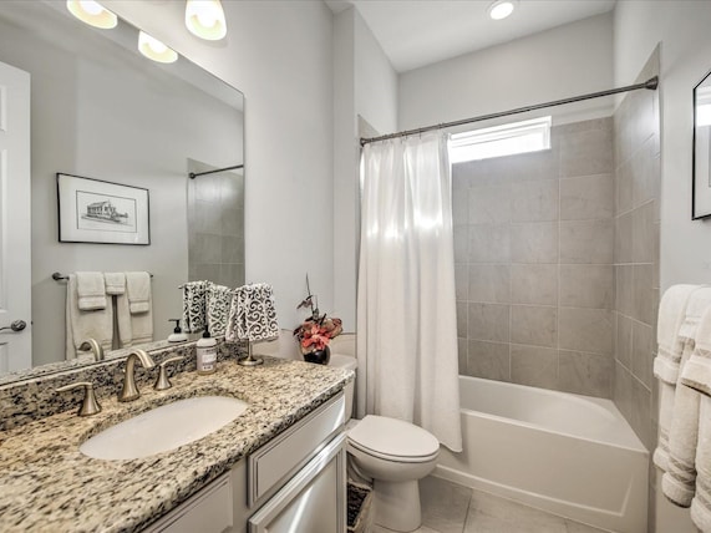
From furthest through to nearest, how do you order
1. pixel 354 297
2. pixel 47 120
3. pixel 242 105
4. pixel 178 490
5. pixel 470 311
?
pixel 470 311 > pixel 354 297 > pixel 242 105 > pixel 47 120 > pixel 178 490

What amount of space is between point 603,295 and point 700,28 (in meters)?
1.51

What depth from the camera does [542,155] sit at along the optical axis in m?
2.27

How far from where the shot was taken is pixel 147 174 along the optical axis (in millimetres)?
1069

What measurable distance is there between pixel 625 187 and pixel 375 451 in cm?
205

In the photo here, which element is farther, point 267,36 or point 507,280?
point 507,280

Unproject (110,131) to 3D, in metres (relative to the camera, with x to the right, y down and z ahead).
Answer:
(-0.78, -0.43, 0.97)

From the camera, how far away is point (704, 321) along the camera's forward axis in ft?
2.74

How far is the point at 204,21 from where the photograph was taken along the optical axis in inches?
46.4

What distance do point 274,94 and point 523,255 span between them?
6.58 ft

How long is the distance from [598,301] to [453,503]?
1.59m

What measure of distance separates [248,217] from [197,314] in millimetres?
494

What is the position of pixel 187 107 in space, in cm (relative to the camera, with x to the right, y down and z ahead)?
(-66, -62, 121)

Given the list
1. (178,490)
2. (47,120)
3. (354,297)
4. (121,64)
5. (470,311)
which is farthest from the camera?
(470,311)

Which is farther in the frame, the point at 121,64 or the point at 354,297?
the point at 354,297

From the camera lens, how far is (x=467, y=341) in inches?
99.9

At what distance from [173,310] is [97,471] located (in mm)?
629

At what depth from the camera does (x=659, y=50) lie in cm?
143

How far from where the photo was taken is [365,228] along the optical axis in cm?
200

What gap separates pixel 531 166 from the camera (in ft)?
7.59

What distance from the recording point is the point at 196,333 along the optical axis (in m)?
1.22

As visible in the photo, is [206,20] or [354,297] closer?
[206,20]

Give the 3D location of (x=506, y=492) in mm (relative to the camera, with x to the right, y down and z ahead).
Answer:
(840, 1265, 1746)
